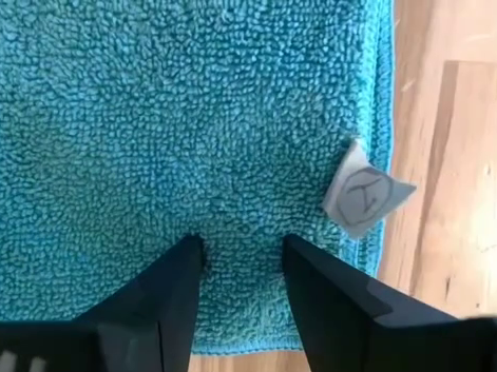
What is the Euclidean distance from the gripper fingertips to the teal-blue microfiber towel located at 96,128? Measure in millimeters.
58
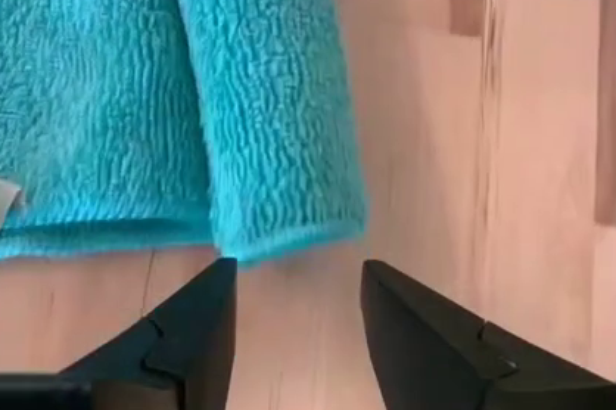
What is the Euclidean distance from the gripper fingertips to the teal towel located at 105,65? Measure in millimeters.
79
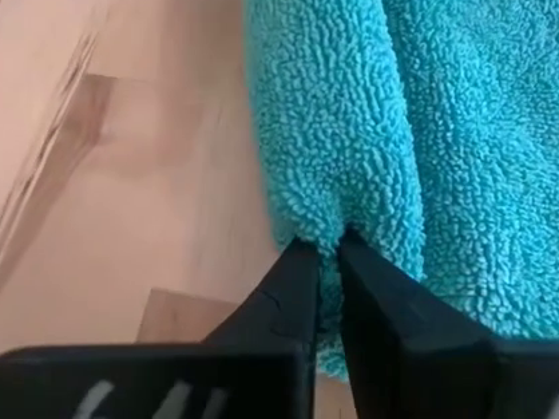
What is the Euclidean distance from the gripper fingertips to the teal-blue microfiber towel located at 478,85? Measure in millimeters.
72
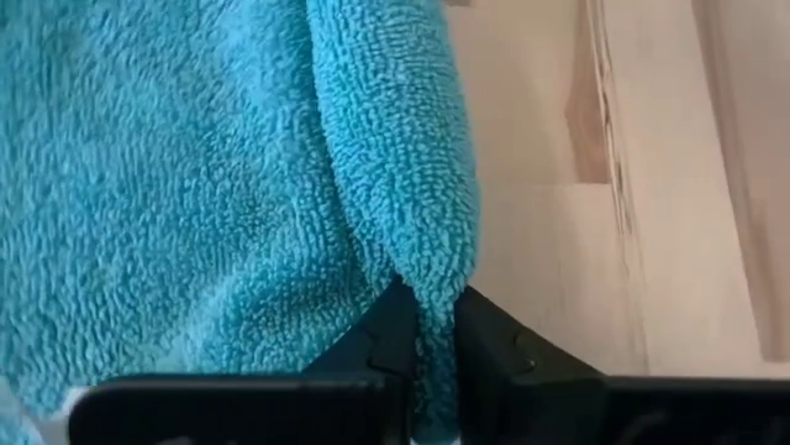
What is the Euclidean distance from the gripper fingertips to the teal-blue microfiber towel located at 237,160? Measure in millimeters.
65
